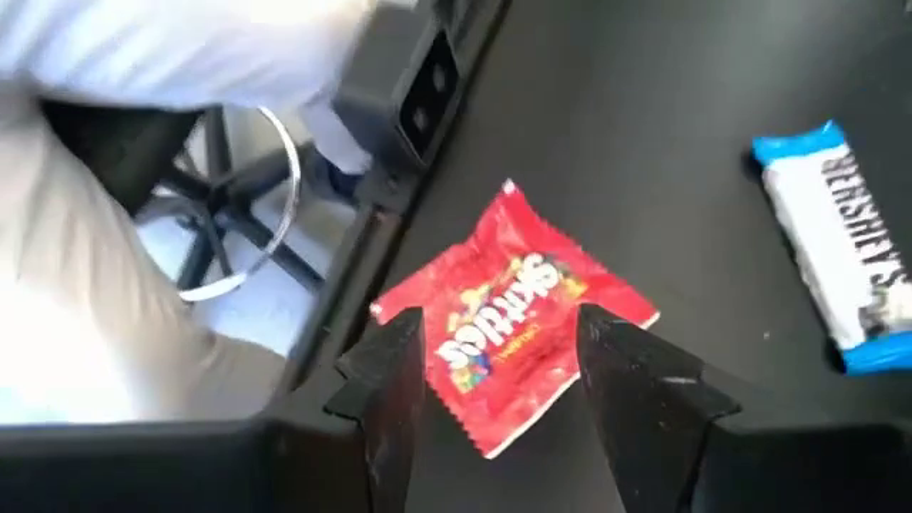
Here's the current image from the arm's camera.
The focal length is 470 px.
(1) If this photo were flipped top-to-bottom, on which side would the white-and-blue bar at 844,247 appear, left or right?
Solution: right
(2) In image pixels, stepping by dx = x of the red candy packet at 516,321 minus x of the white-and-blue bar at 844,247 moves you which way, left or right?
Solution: left
